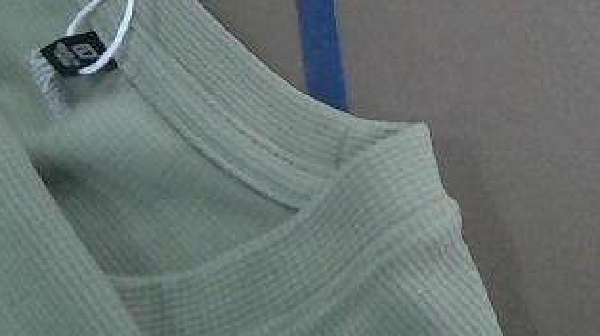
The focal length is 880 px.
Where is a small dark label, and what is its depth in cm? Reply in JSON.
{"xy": [67, 52], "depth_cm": 23.2}
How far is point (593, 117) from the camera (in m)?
0.21
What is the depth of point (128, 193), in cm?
22.0
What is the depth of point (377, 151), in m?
0.20
